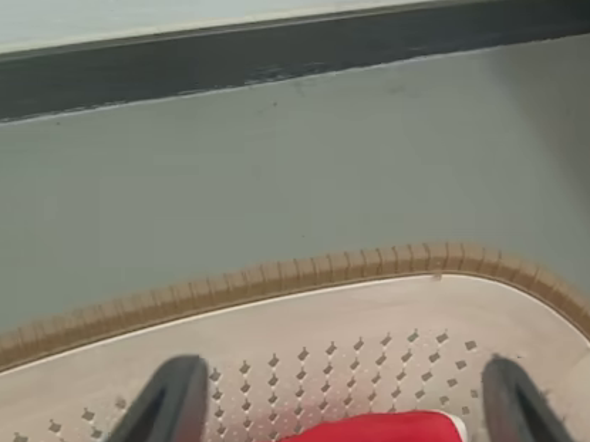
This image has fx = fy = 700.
Okay, the surface at (x=286, y=221) versus the surface at (x=567, y=368): which one's closer to the camera?
The surface at (x=567, y=368)
Which is farther from the spot the photo was taken from, the surface at (x=266, y=408) or the surface at (x=282, y=257)?
The surface at (x=282, y=257)
Which sits in front relative to the camera, the surface at (x=447, y=211) or the surface at (x=448, y=68)?
The surface at (x=447, y=211)
Camera distance of the surface at (x=528, y=195)? Answer in metres.
Roughly 0.483 m
Judging from the image, how far is the surface at (x=448, y=68) from the surface at (x=528, y=195)? Answer in metres.
Roughly 0.127 m
